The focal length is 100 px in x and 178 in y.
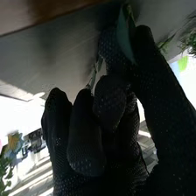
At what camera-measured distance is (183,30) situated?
0.562 feet

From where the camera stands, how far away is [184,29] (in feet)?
0.551
